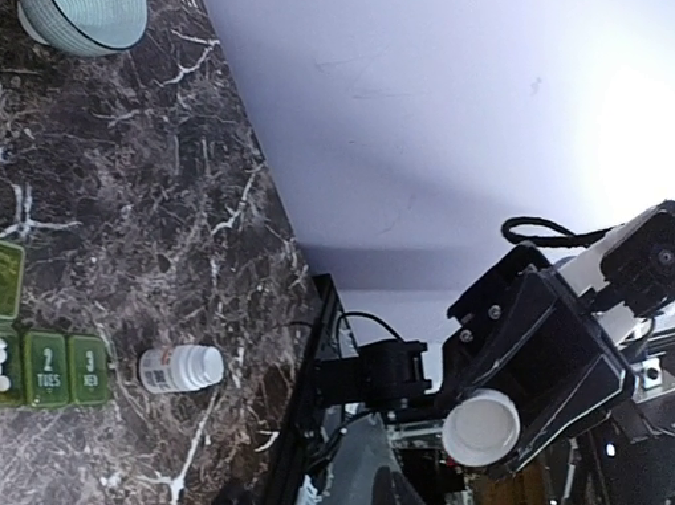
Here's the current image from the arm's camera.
> Suppose the gripper grabbed at its current spot and missed the small white bottle at pixel (x=182, y=369); from the camera's view, was the miss to the right or left of the small white bottle at pixel (x=182, y=369)?
right
> Answer true or false: the white cap at pixel (x=480, y=432) is to the left of the small white bottle at pixel (x=182, y=369).
false
